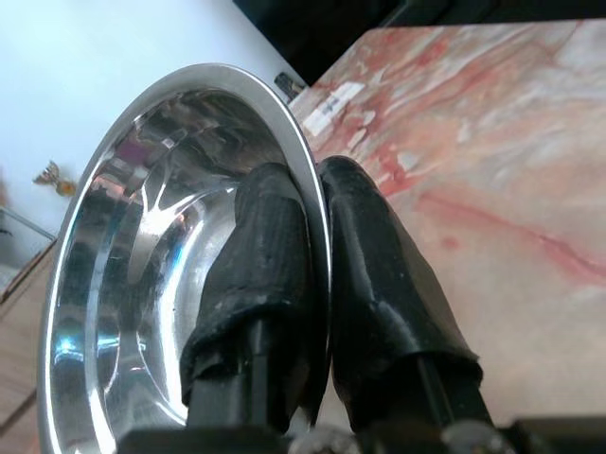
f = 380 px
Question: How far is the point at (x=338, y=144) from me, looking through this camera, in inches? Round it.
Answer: Approximately 20 in.

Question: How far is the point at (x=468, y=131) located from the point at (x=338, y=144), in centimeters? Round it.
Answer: Around 20 cm.

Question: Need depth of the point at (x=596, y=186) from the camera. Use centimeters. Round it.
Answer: It's roughly 21 cm from the lens.

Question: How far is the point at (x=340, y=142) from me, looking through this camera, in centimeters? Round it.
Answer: 50 cm or so.

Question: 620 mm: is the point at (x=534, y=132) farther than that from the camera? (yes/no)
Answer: no

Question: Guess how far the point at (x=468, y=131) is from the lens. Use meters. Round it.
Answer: Roughly 0.33 m.

